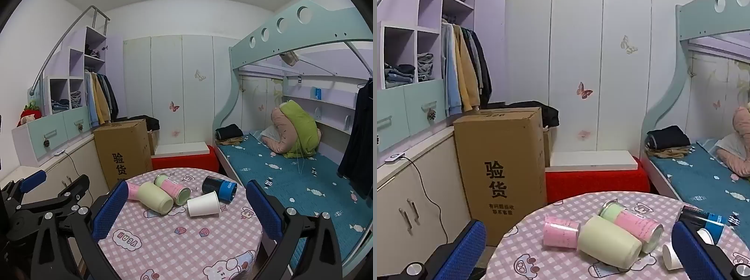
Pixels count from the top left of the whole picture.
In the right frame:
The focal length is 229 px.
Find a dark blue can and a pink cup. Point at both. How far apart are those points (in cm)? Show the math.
Dark blue can: pixel (705, 219), depth ~ 42.5 cm
Pink cup: pixel (560, 232), depth ~ 42.6 cm
Offset across the image ~ 30.8 cm
Depth offset = 42.6 - 42.5 = 0.1 cm
Total distance = sqrt(offset across the image**2 + depth offset**2) = sqrt(30.8**2 + 0.1**2) = 30.8 cm
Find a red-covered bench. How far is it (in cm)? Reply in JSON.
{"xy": [597, 179], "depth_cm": 156.2}
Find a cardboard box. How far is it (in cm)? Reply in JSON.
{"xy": [501, 170], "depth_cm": 115.6}
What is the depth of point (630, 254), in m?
0.36
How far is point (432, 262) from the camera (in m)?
0.07
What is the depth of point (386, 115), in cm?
66.0
